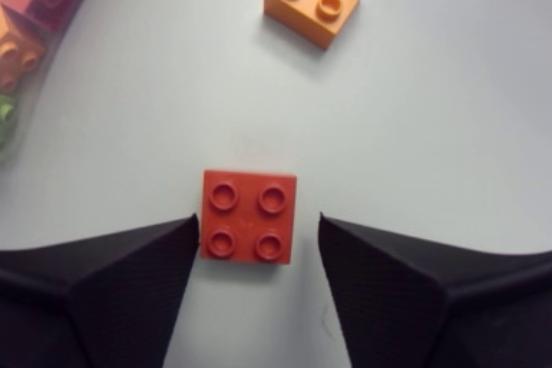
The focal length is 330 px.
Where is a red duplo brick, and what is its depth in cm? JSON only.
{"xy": [248, 215], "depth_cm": 10.8}
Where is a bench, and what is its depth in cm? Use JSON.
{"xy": [459, 76], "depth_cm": 12.9}
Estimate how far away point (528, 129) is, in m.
0.13
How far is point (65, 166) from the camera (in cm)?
12.7
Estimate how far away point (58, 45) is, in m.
0.13
